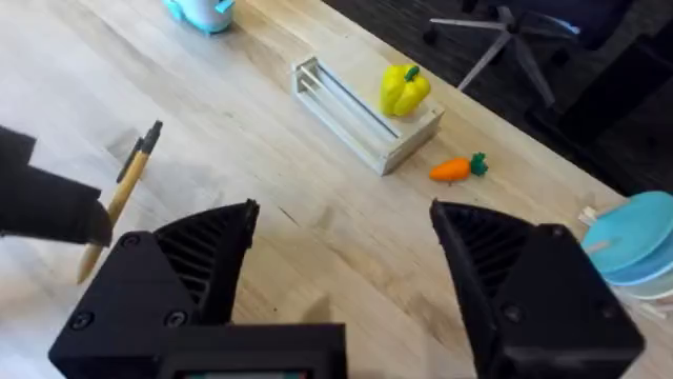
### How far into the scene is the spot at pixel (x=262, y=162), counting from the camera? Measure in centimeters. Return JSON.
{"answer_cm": 52.4}

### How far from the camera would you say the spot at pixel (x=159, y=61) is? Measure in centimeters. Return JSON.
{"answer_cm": 58.9}

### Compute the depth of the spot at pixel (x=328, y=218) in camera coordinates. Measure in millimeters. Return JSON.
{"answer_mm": 494}

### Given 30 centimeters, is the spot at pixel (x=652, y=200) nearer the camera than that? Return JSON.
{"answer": false}

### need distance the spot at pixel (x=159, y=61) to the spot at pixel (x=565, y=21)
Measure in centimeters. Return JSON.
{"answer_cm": 127.4}

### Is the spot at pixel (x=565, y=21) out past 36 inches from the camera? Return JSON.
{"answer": true}

